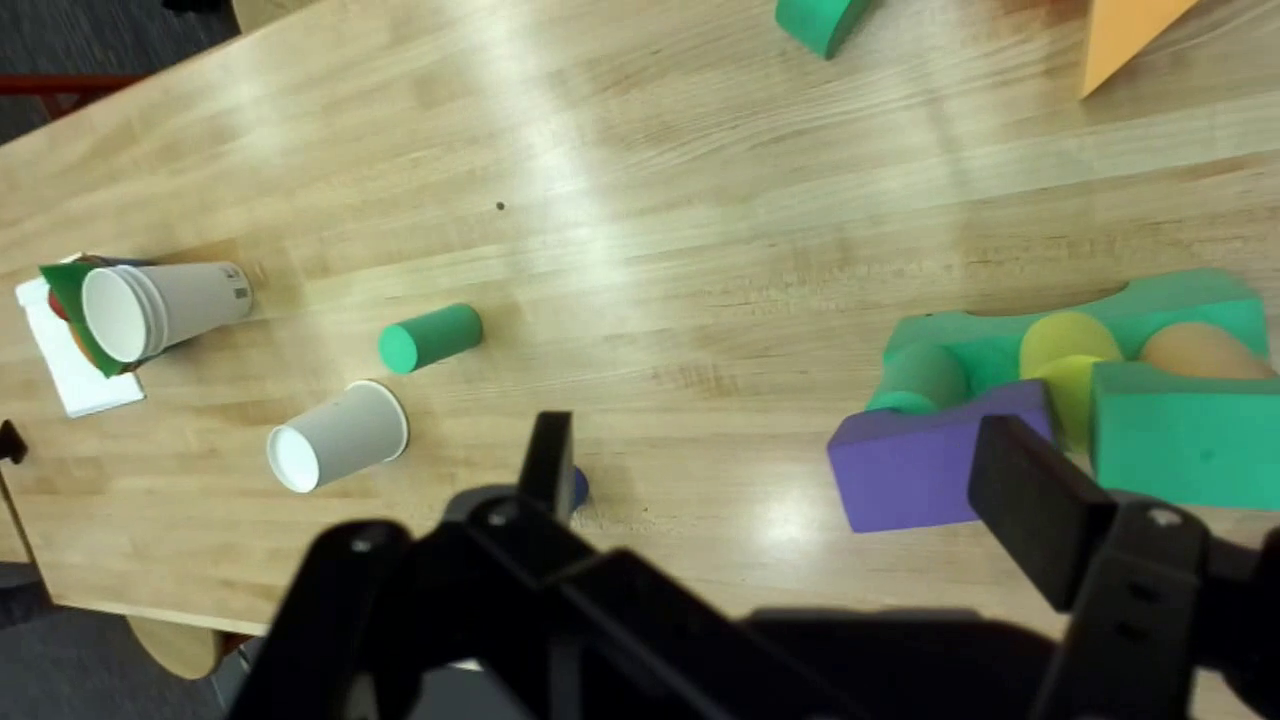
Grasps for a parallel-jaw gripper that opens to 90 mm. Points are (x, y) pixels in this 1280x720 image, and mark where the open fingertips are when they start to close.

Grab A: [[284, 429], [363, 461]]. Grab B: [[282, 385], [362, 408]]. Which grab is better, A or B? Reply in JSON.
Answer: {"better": "A", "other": "slips"}

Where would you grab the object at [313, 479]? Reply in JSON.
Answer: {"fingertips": [[301, 401], [347, 488]]}

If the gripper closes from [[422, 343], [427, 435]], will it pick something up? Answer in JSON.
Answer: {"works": false, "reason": "finger_hits_object"}

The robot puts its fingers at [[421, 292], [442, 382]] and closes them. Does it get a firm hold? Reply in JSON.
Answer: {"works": true}

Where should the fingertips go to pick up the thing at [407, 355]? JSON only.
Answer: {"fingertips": [[412, 303], [441, 373]]}

